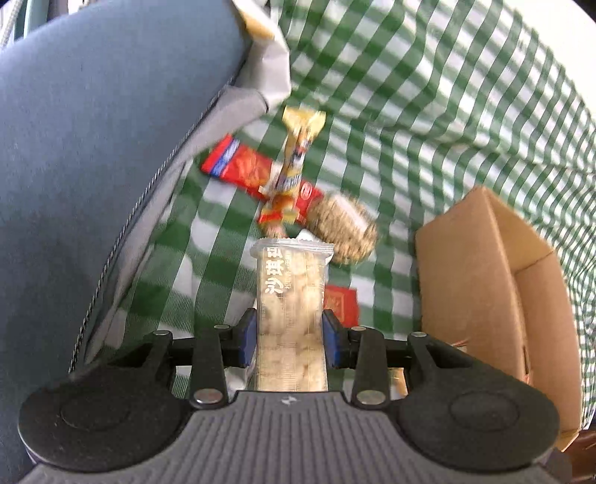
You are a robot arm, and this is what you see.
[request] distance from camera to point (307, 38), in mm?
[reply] around 357 millimetres
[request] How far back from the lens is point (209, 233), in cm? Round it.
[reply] around 26 centimetres
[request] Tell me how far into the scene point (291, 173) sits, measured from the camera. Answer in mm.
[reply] around 255 millimetres
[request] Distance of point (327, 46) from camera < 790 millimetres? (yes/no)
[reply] yes
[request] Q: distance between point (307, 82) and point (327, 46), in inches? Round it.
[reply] around 3 inches
